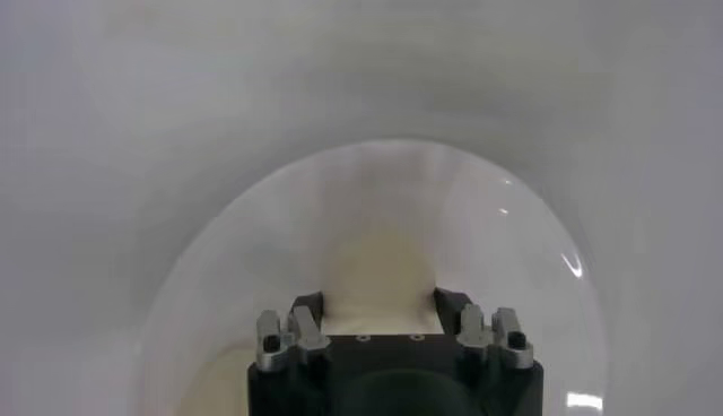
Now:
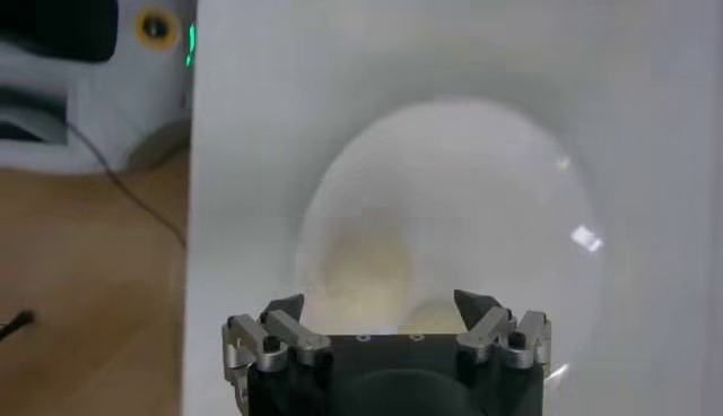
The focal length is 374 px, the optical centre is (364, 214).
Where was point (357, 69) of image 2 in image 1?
[236, 95]
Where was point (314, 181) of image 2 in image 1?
[173, 267]
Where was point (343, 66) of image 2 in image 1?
[214, 91]
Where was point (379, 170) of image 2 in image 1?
[267, 249]
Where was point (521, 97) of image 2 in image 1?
[484, 126]
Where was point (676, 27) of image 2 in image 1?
[691, 22]
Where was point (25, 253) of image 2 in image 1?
out of view
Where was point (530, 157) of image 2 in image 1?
[497, 215]
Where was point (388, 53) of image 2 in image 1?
[283, 70]
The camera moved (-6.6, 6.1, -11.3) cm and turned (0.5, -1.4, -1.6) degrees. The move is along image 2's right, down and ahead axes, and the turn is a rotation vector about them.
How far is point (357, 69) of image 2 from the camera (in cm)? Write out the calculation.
In image 1: (236, 95)
Lens distortion: small
Without the rotation = (236, 95) rotated by (-0.5, 1.4, 1.6) degrees = (250, 96)
Disparity in x = 250 - 357 = -107 px
Pixels from centre = 250 - 364 = -114 px
Depth = (focal length × move right - pixels from centre × move ahead) / disparity = (374 × (-6.6) - (-114) × (-11.3)) / (-107) = (-2468.4 - 1288.2) / (-107) = -3756.6 / (-107) = 35.1 cm
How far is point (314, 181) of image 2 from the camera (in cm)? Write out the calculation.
In image 1: (173, 267)
Lens distortion: small
Without the rotation = (173, 267) rotated by (-0.5, 1.4, 1.6) degrees = (183, 264)
Disparity in x = 183 - 314 = -131 px
Pixels from centre = 183 - 364 = -181 px
Depth = (focal length × move right - pixels from centre × move ahead) / disparity = (374 × (-6.6) - (-181) × (-11.3)) / (-131) = (-2468.4 - 2045.3) / (-131) = -4513.7 / (-131) = 34.5 cm
